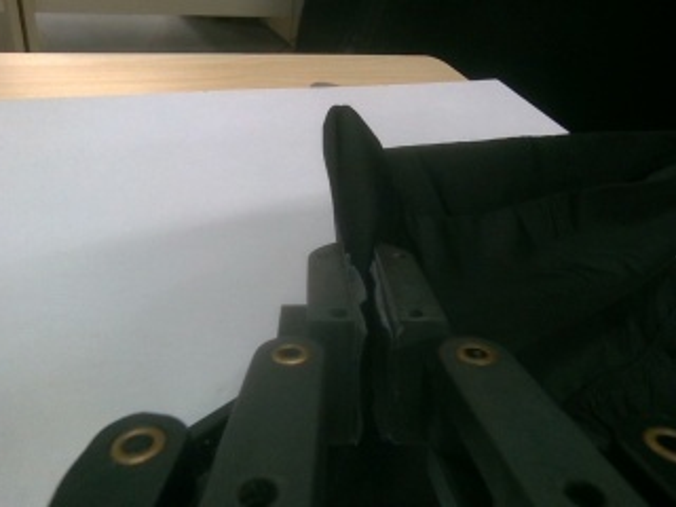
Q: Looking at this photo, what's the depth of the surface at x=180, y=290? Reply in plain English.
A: 22 cm, roughly.
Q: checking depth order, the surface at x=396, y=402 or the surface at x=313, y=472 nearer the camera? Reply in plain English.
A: That would be the surface at x=313, y=472.
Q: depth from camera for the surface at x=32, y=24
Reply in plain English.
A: About 120 cm from the camera.
